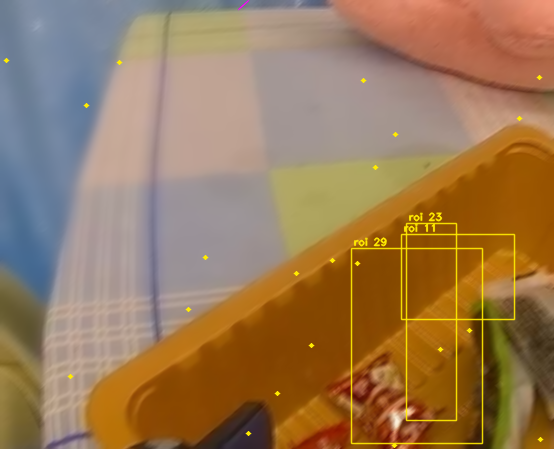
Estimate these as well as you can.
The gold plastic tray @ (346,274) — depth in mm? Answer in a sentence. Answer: I'd say 274 mm.
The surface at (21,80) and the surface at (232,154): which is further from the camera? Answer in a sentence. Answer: The surface at (21,80) is the more distant one.
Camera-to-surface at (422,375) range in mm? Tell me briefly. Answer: 295 mm.
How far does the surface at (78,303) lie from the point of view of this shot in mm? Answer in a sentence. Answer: I'd say 335 mm.
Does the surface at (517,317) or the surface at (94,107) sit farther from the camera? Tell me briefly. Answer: The surface at (94,107), I'd say.
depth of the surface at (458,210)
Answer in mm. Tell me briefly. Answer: About 311 mm from the camera.
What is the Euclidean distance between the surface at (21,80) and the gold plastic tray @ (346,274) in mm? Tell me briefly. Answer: Around 573 mm, point to point.
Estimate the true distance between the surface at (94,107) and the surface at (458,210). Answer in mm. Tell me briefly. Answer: roughly 532 mm
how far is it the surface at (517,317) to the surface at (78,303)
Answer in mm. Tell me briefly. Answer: About 230 mm.
